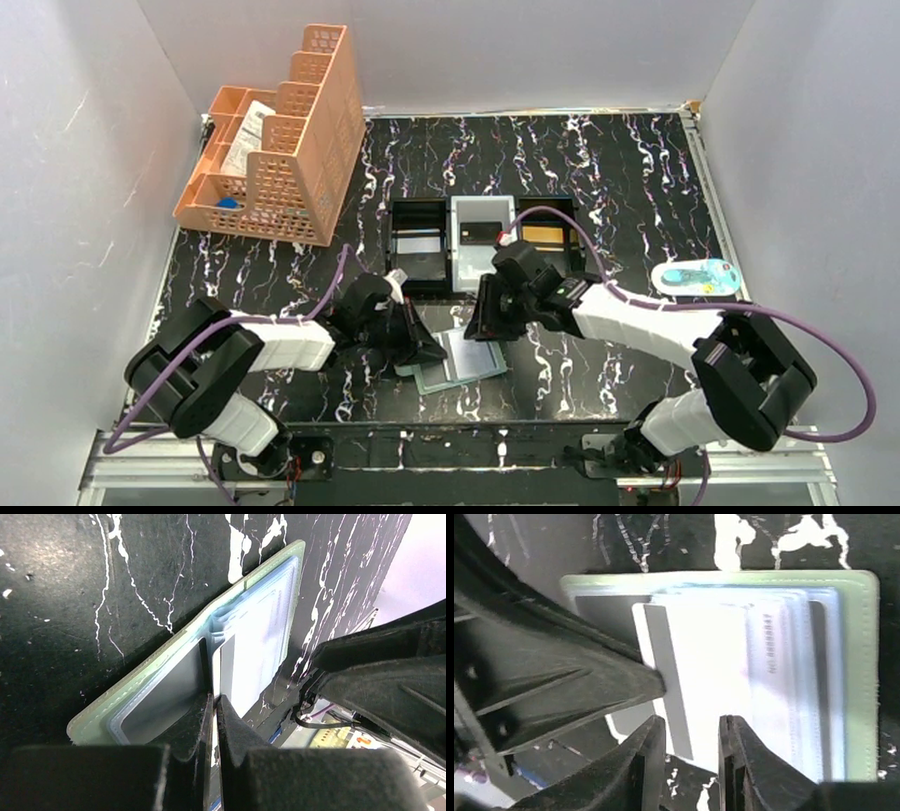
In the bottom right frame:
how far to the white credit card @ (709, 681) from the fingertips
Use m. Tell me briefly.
The distance from the fingertips to the white credit card @ (709, 681) is 0.040 metres.
